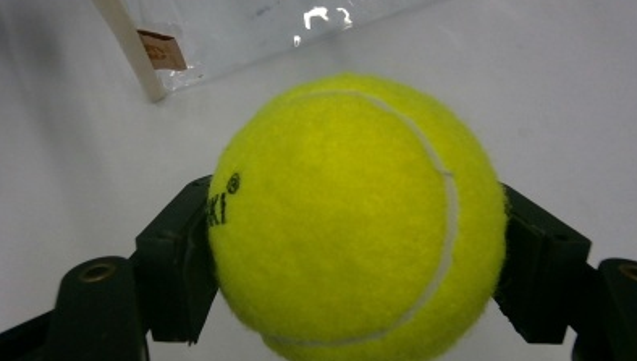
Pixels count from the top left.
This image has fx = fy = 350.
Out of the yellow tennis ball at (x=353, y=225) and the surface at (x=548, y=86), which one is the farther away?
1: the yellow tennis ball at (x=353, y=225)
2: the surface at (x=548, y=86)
2
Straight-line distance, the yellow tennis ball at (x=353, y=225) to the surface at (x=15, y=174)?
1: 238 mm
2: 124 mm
1
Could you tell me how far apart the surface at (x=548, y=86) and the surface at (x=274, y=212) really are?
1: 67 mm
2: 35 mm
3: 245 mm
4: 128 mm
3
